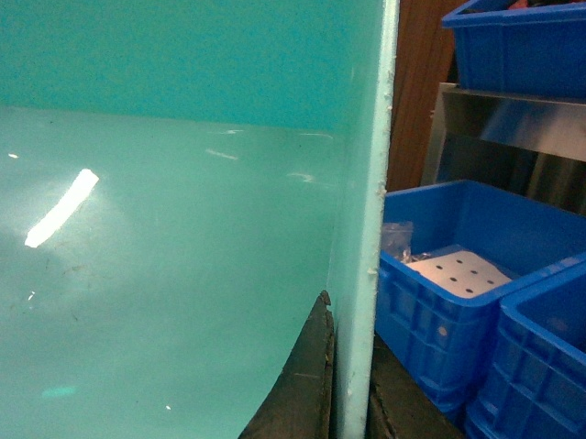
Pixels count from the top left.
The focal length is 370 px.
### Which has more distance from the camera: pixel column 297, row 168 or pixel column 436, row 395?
Pixel column 436, row 395

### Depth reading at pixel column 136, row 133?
0.205 meters

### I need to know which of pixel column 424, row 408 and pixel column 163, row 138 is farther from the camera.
Pixel column 163, row 138

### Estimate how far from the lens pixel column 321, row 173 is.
0.189 meters

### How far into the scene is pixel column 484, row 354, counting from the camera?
0.430 meters

